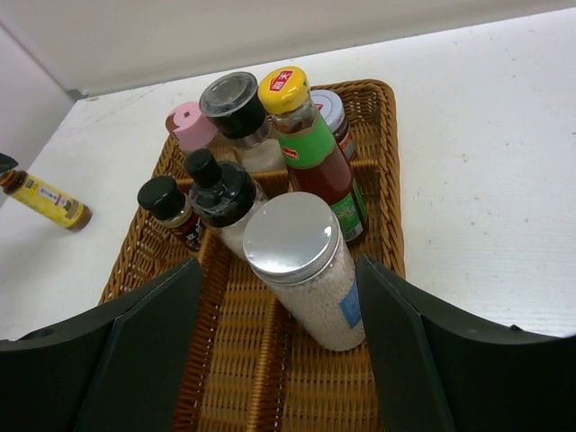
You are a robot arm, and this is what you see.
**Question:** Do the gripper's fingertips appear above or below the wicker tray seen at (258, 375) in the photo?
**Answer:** above

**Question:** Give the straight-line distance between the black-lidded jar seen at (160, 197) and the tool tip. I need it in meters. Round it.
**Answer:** ~0.22 m

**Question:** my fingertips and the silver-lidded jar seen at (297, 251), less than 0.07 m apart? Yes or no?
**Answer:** yes

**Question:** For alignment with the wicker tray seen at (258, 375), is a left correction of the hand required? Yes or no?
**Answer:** yes

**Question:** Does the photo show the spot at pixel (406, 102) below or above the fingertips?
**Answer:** above

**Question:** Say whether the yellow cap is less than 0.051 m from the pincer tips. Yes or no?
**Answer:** no

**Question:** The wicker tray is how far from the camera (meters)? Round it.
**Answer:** ~0.26 m

